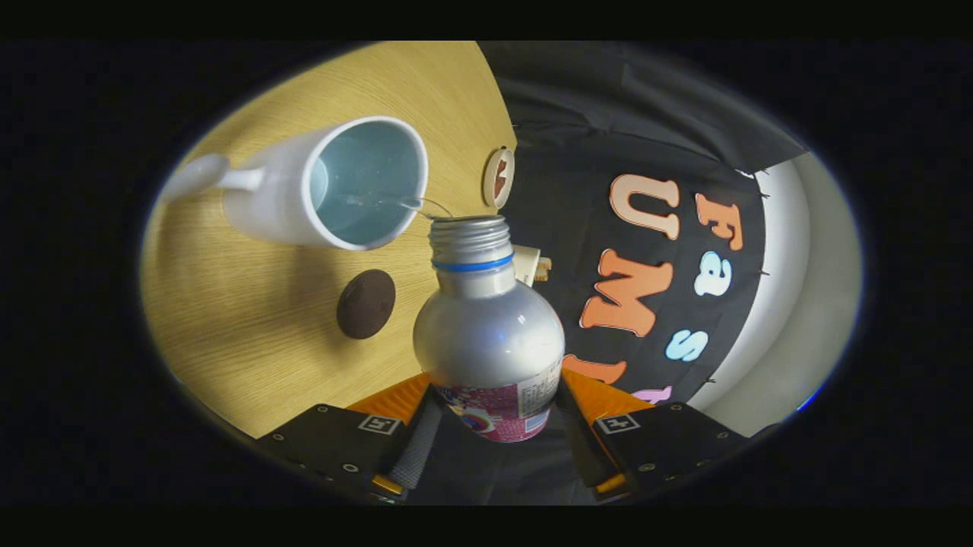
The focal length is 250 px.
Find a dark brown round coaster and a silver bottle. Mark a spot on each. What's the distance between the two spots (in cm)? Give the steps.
Dark brown round coaster: at (366, 303), depth ≈ 27.4 cm
Silver bottle: at (486, 334), depth ≈ 8.9 cm
Gap in the image plane ≈ 15.7 cm
Depth gap = 27.4 − 8.9 = 18.5 cm
Distance = √(gap in the image plane² + depth gap²) = √(15.7² + 18.5²) = 24.3 cm
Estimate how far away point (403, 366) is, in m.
0.46
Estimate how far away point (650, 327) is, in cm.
76.3
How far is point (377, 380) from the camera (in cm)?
35.7
